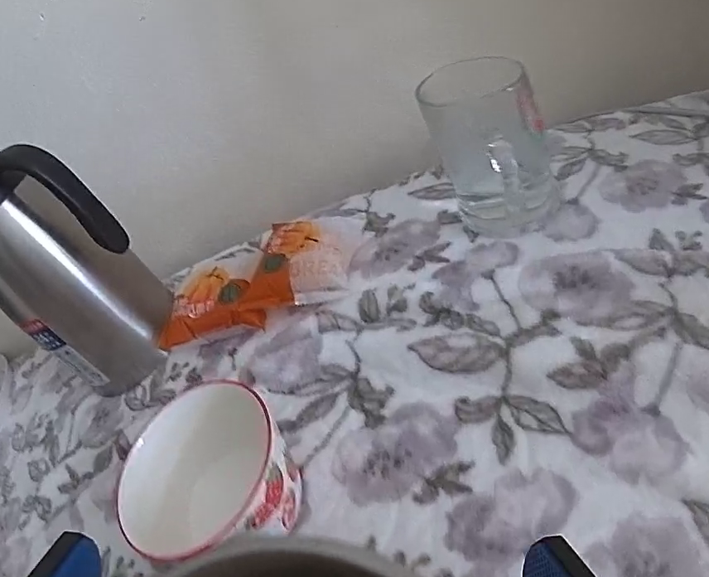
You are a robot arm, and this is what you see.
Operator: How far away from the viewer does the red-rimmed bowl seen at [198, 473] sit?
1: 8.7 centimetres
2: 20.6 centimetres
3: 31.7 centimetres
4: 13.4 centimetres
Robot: 3
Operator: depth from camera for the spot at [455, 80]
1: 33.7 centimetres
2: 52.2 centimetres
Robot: 1
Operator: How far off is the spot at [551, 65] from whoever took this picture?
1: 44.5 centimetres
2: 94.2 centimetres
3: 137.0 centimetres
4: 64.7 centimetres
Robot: 1
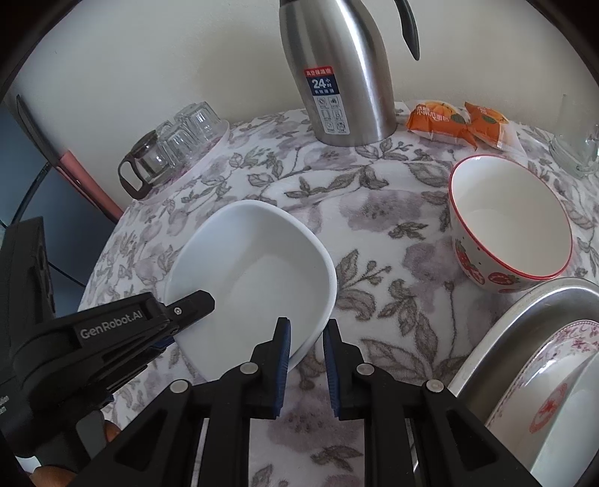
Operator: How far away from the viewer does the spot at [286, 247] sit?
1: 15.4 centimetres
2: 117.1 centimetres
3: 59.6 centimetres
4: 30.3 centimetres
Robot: 1
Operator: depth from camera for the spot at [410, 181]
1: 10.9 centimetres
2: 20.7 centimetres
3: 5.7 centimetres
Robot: 2
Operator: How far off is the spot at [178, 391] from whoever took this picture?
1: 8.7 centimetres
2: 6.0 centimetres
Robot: 2
